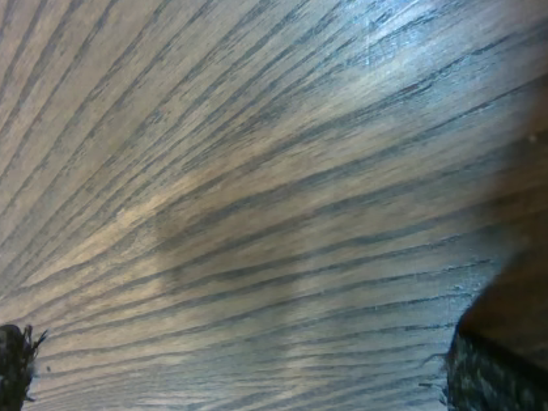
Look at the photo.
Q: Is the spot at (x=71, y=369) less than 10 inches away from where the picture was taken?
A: Yes.
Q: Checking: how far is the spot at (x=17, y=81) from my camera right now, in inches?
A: ~5.2 inches.
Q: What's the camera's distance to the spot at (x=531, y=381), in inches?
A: ~2.9 inches.
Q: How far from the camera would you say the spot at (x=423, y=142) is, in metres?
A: ~0.085 metres.
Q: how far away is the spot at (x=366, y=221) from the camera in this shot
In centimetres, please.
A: ~9.7 centimetres.
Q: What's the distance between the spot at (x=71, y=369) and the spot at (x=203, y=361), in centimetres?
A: ~8.6 centimetres.
